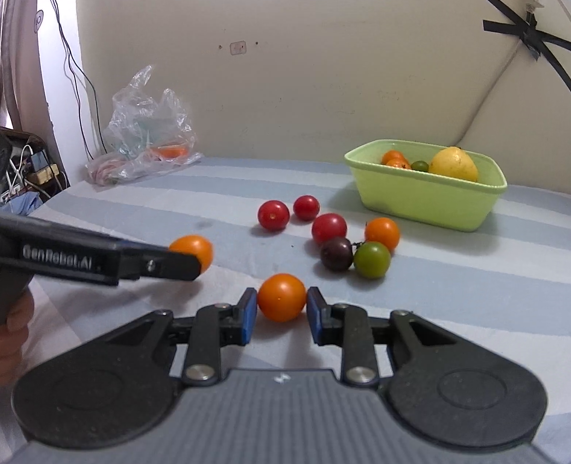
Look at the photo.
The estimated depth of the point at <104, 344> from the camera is 5.9 centimetres.
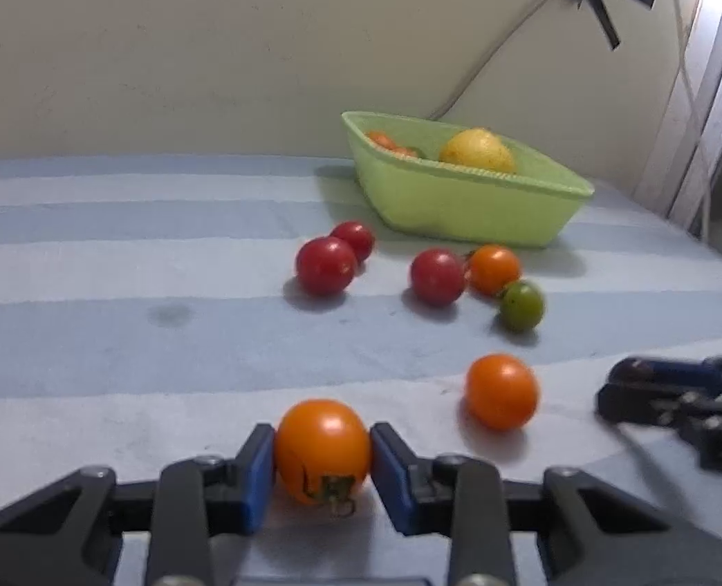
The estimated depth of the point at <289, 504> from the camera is 15.9 centimetres.
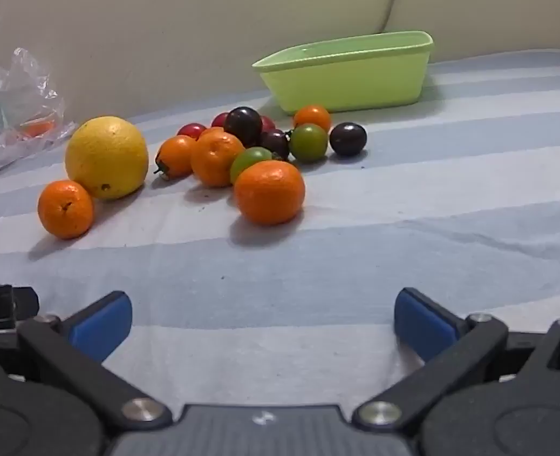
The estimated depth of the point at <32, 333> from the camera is 7.5 centimetres.
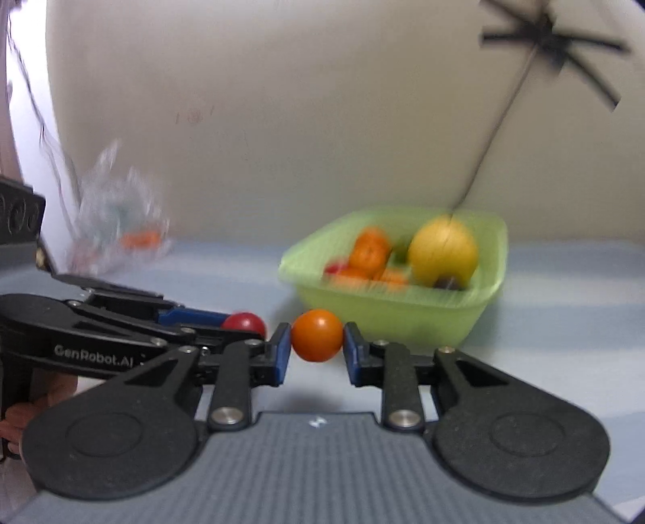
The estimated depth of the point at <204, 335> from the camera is 13.5 centimetres.
